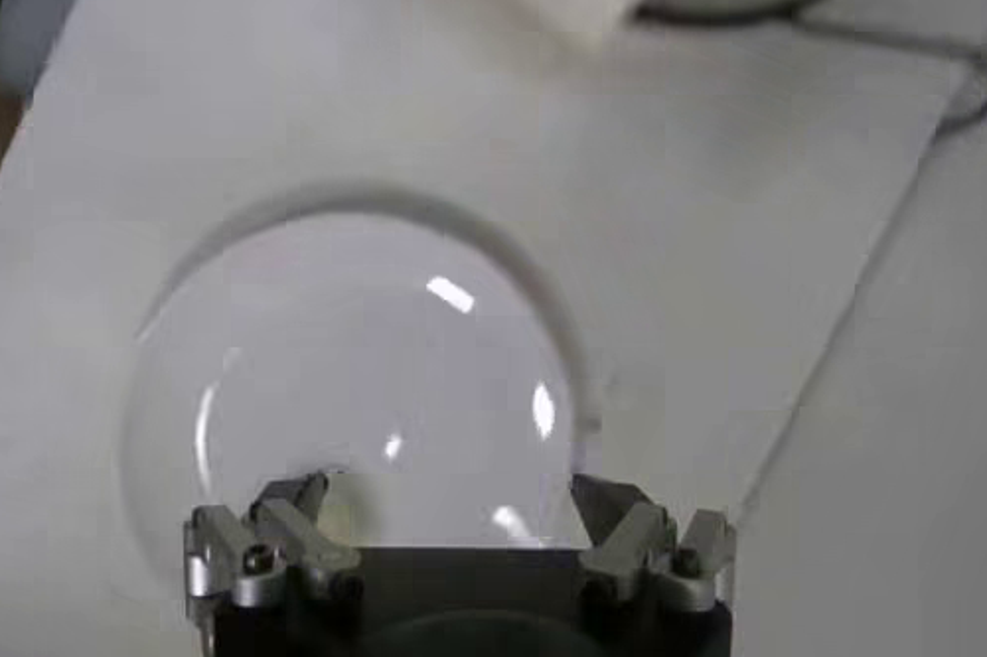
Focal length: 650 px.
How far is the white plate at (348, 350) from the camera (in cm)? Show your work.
Physical size ≈ 29.0 cm
Opposite edges: (129, 412), (560, 365)
Size in the image = √((560 - 129)² + (412 - 365)²) = 434 px
Depth = focal length × physical size / size in the image = 650 × 29.0 / 434 = 43.4 cm
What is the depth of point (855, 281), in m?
0.503
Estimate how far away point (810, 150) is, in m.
0.485
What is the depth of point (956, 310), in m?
0.431
